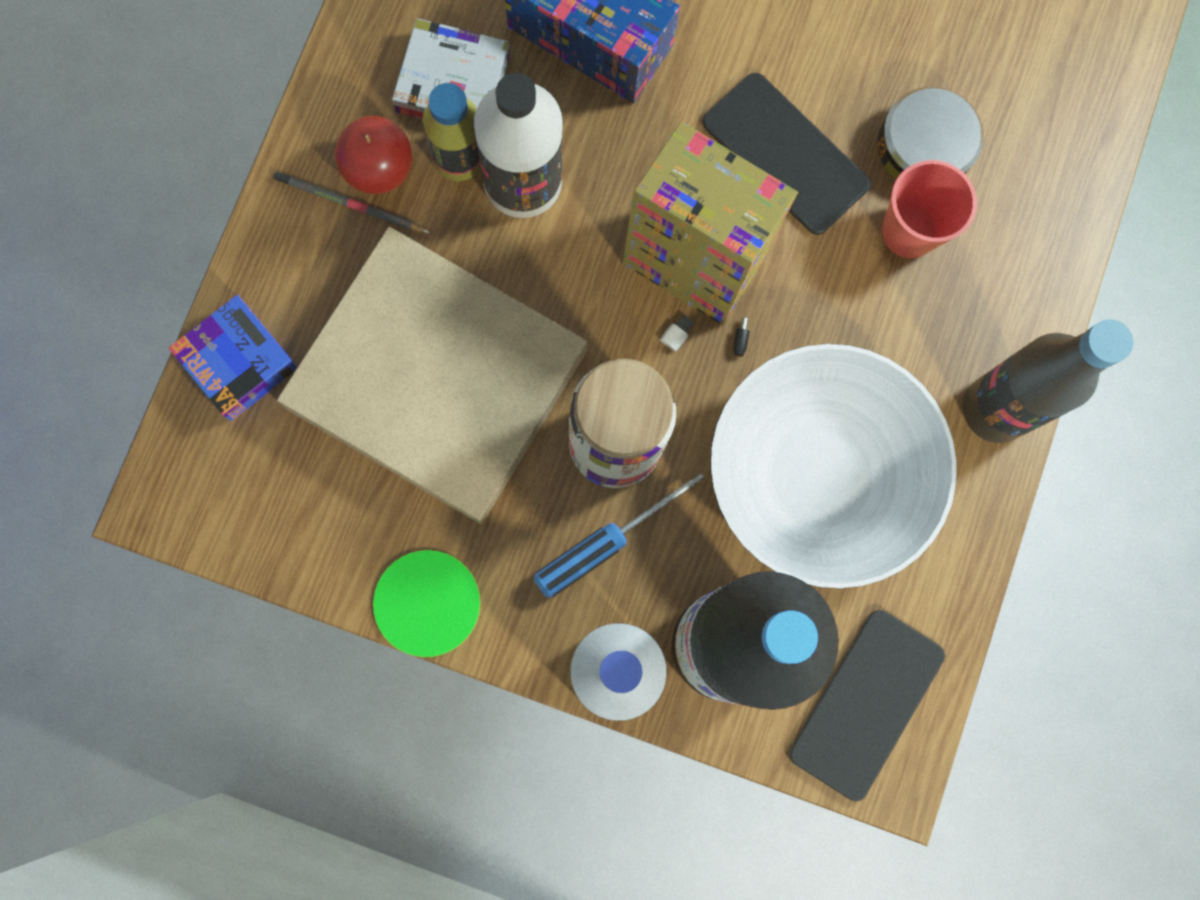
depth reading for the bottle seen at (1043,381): 95 centimeters.
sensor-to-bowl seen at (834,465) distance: 109 centimeters.
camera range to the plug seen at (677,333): 110 centimeters.
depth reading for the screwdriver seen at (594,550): 105 centimeters.
